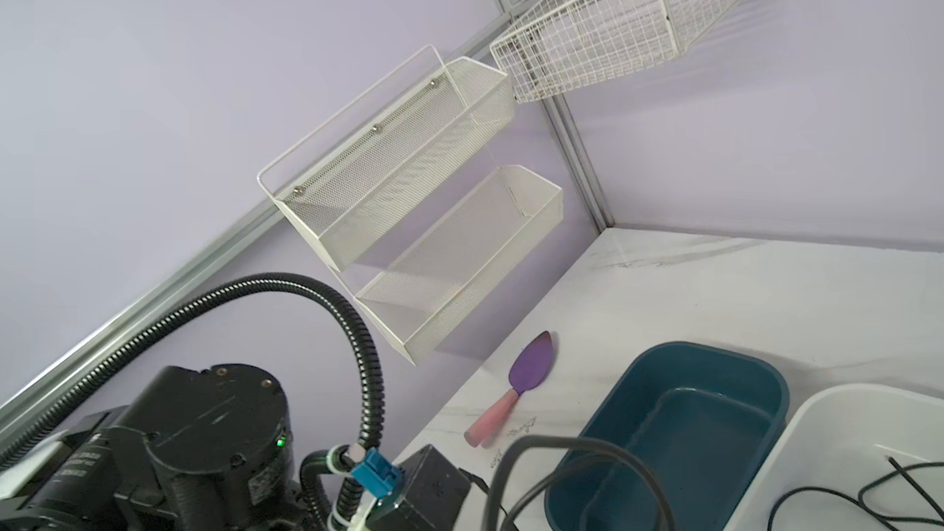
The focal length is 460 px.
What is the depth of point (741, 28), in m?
0.536
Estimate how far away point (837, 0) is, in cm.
45.4
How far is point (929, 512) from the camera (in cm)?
35.1
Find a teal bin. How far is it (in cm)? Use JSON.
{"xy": [692, 410], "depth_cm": 51.8}
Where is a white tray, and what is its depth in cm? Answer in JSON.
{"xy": [438, 280], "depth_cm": 75.1}
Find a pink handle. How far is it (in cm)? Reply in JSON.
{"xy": [488, 425], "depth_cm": 64.9}
